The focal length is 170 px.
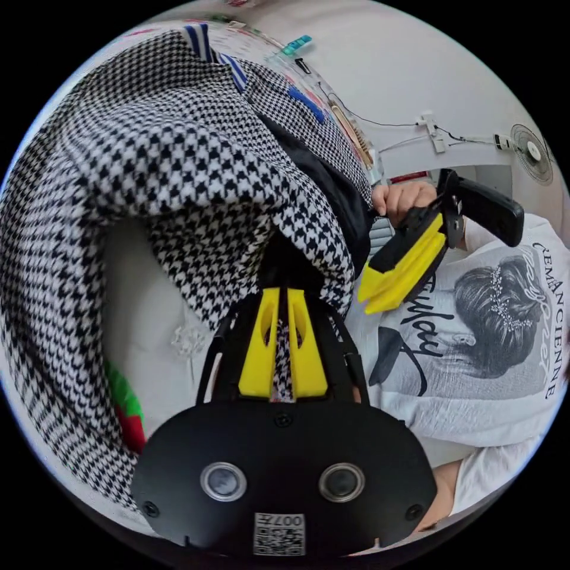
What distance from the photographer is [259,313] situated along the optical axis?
0.097 m

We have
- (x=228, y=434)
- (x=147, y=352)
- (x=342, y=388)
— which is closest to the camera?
(x=228, y=434)

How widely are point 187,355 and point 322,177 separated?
1.032ft

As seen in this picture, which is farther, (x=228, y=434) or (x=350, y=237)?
(x=350, y=237)

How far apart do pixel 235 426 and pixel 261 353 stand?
0.036 m

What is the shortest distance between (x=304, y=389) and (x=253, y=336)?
37mm

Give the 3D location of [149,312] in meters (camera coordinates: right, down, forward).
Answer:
(-0.123, 0.019, 0.118)

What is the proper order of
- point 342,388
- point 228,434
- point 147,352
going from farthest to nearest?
point 147,352 → point 342,388 → point 228,434

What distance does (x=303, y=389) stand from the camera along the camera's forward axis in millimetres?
62

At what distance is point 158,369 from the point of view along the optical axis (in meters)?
0.118

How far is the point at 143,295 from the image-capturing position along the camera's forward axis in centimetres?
11.4

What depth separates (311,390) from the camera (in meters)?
0.061

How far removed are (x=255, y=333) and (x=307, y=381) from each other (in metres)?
0.036

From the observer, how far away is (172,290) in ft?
0.434

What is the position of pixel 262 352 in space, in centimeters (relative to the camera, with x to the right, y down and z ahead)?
(-1.3, 2.9, 7.6)

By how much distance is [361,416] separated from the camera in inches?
1.79

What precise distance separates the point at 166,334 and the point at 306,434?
5.77 inches

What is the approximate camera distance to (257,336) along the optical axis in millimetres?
83

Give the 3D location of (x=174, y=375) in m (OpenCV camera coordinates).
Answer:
(-0.111, 0.083, 0.128)

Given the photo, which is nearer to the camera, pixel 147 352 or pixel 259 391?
pixel 259 391

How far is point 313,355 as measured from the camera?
75 millimetres

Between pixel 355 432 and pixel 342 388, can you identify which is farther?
pixel 342 388

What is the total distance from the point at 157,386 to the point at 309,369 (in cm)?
15.3
